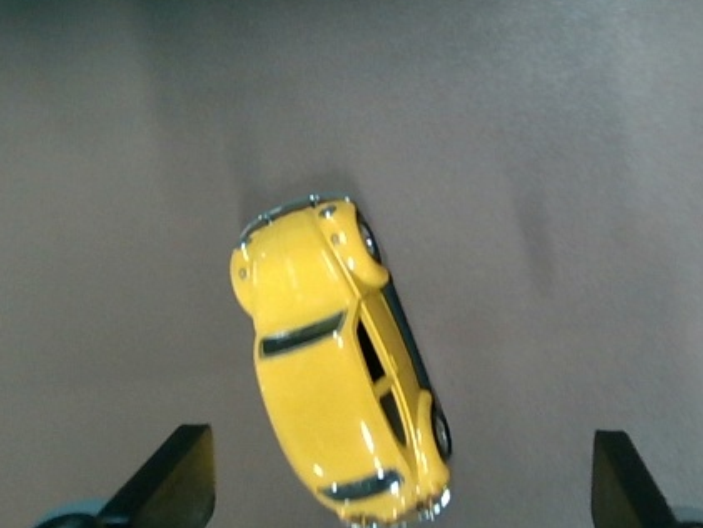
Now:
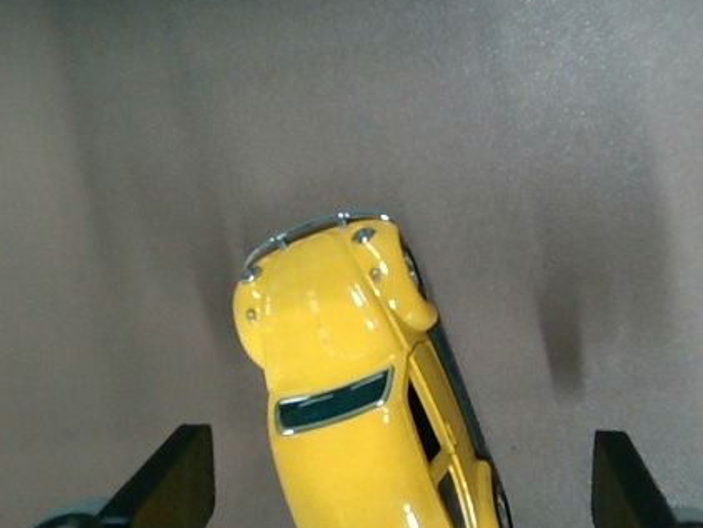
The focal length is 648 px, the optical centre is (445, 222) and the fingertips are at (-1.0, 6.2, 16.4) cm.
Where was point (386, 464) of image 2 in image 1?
[339, 380]
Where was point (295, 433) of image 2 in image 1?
[272, 358]
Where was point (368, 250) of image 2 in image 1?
[331, 223]
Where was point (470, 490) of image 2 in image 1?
[410, 408]
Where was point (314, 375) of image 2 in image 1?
[288, 317]
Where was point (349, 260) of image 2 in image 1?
[316, 231]
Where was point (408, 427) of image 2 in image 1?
[357, 353]
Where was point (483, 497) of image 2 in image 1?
[422, 415]
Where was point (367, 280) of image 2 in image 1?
[330, 246]
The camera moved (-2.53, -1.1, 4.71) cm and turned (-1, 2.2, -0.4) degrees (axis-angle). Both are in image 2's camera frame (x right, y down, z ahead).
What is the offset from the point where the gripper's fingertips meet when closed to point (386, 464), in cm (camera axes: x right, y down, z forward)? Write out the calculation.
Match in image 1: (339, 380)
Lens distortion: small
With the camera's turn undone = (339, 380) rotated by (1, -2.2, 0.4) degrees = (313, 368)
Disparity in y = 368 - 464 = -96 px
Pixels from centre = 368 - 222 = 146 px
Depth = (focal length * move down - pixels from centre * move ahead) / disparity = (648 * (-1.1) - 146 * 4.71) / (-96) = (-712.8 - 687.66) / (-96) = -1400.46 / (-96) = 14.6 cm
Right of the camera = (x - centre x) * depth / focal length = (386 - 445) * 14.6 / 648 = -1.3 cm
Down from the camera = (y - centre y) * depth / focal length = (464 - 222) * 14.6 / 648 = 5.5 cm
Offset = (right, down, depth) - fingertips = (-1.3, 5.5, 14.6) - (-1.0, 6.2, 16.4) = (-0.3, -0.7, -1.8) cm
Between the fingers? yes
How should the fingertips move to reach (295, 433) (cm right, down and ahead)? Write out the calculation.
Match in image 1: (272, 358)
Lens distortion: small
With the camera's turn undone = (272, 358) rotated by (1, -2.2, 0.4) degrees = (245, 346)
Disparity in y = 346 - 433 = -87 px
Pixels from centre = 346 - 222 = 124 px
Depth = (focal length * move down - pixels from centre * move ahead) / disparity = (648 * (-1.1) - 124 * 4.71) / (-87) = (-712.8 - 584.04) / (-87) = -1296.84 / (-87) = 14.9 cm
Right of the camera = (x - centre x) * depth / focal length = (295 - 445) * 14.9 / 648 = -3.4 cm
Down from the camera = (y - centre y) * depth / focal length = (433 - 222) * 14.9 / 648 = 4.9 cm
Offset = (right, down, depth) - fingertips = (-3.4, 4.9, 14.9) - (-1.0, 6.2, 16.4) = (-2.4, -1.3, -1.5) cm
Between the fingers? maybe
